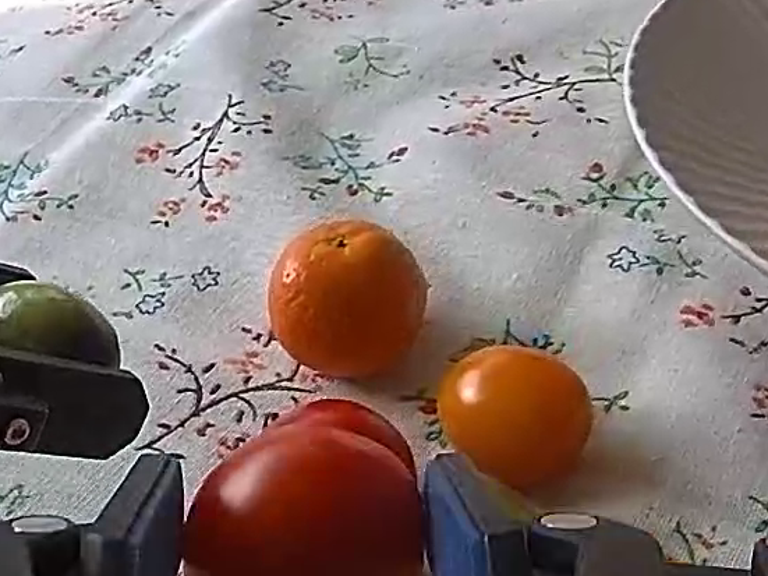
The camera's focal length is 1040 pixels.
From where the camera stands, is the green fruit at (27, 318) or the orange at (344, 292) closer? The green fruit, by the look of it.
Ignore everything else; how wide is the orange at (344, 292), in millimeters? Something like 41 millimeters.
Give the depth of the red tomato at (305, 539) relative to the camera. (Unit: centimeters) The camera is 12.4 centimeters from the red tomato at (305, 539).
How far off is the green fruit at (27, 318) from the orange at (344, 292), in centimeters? approx 9.2 centimeters
